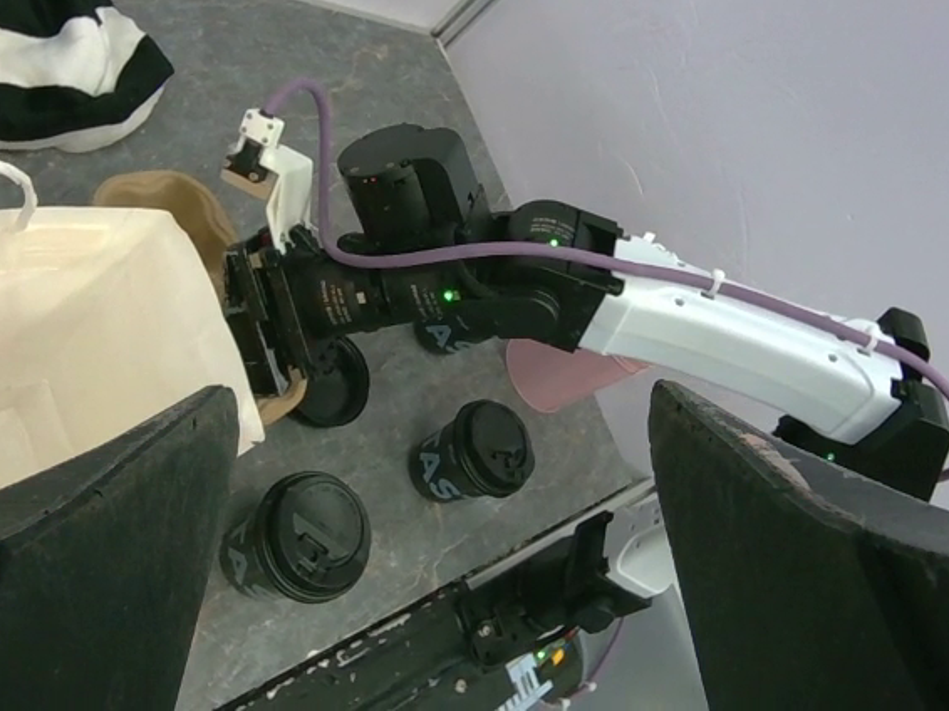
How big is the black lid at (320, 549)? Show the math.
True span ≈ 8.7 cm
Edges: (301, 473), (332, 598)
Apparent span = sqrt((332 - 301)^2 + (598 - 473)^2) = 129 px
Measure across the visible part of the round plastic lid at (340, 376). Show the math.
True span ≈ 8.2 cm
Edges: (322, 426), (353, 344)
Apparent span = sqrt((353 - 322)^2 + (426 - 344)^2) = 88 px
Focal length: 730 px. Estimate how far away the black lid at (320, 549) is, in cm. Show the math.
Distance = focal length * true span / apparent span = 730 * 8.7 / 129 = 49.2 cm
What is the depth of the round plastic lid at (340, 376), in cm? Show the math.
Distance = focal length * true span / apparent span = 730 * 8.2 / 88 = 68.0 cm
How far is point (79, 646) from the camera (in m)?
0.086
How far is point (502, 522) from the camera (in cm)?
76.3
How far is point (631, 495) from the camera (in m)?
0.936
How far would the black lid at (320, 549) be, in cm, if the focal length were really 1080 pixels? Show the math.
Distance = focal length * true span / apparent span = 1080 * 8.7 / 129 = 72.8 cm
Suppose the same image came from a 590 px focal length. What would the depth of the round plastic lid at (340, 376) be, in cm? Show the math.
Distance = focal length * true span / apparent span = 590 * 8.2 / 88 = 55.0 cm
